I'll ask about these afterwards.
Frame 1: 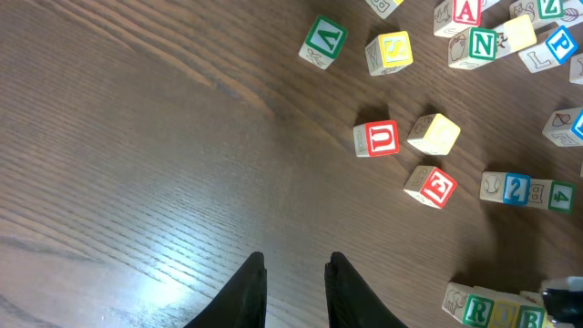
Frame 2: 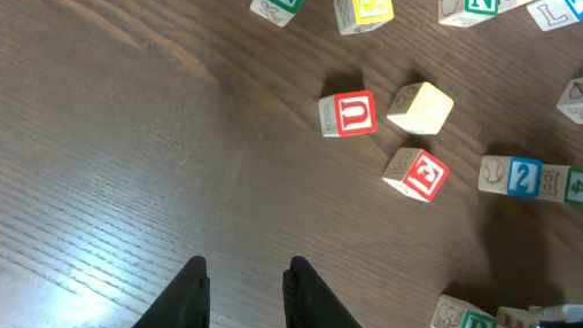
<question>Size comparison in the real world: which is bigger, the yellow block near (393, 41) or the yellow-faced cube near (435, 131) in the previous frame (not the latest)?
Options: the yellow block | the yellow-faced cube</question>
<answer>the yellow-faced cube</answer>
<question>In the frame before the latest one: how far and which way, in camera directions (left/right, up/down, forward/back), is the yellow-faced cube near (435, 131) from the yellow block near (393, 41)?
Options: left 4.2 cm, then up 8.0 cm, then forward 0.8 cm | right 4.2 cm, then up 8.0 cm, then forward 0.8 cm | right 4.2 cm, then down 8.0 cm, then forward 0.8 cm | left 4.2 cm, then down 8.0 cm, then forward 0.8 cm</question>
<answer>right 4.2 cm, then down 8.0 cm, then forward 0.8 cm</answer>
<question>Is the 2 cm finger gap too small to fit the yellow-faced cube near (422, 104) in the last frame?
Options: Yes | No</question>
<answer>Yes</answer>
